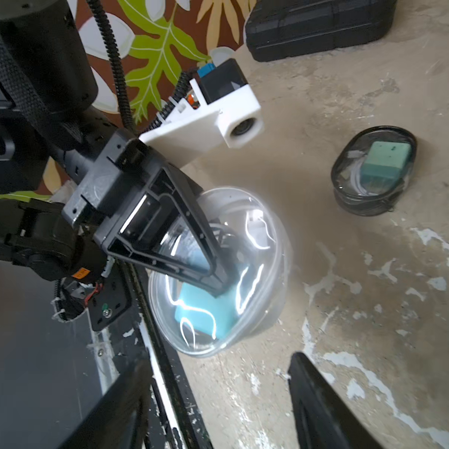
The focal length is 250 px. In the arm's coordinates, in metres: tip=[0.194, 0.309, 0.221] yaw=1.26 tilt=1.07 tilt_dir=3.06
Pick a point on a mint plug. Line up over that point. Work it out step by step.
Mint plug: at (373, 171)
Spot straight below the gripper: (297, 384)
Offset right in the image ≈ 0.125 m
Offset up in the image ≈ 0.204 m
Image right, in the arm's axes = (cos(yaw), sin(yaw)) = (cos(1.26), sin(1.26)) = (0.306, 0.952)
Image up, in the arm's axes = (-sin(yaw), cos(yaw)) = (-0.952, 0.306)
Move = offset right × image right + offset up × image up = 0.125 × (0.306, 0.952) + 0.204 × (-0.952, 0.306) = (-0.156, 0.181) m
New position = tip + move = (0.194, 0.309) + (-0.156, 0.181) = (0.038, 0.490) m
Length of the move = √((-0.156)² + 0.181²) = 0.239 m
Already lined up (within 0.02 m)? 0.239 ≥ 0.02, so no
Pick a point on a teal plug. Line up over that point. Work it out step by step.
Teal plug: at (211, 315)
Spot straight below the gripper: (297, 384)
Offset right in the image ≈ -0.025 m
Offset up in the image ≈ 0.031 m
Image right, in the arm's axes = (cos(yaw), sin(yaw)) = (cos(1.26), sin(1.26)) = (0.306, 0.952)
Image up, in the arm's axes = (-sin(yaw), cos(yaw)) = (-0.952, 0.306)
Move = offset right × image right + offset up × image up = -0.025 × (0.306, 0.952) + 0.031 × (-0.952, 0.306) = (-0.037, -0.014) m
New position = tip + move = (0.194, 0.309) + (-0.037, -0.014) = (0.157, 0.295) m
Length of the move = √((-0.037)² + (-0.014)²) = 0.040 m
Already lined up (within 0.02 m)? 0.040 ≥ 0.02, so no
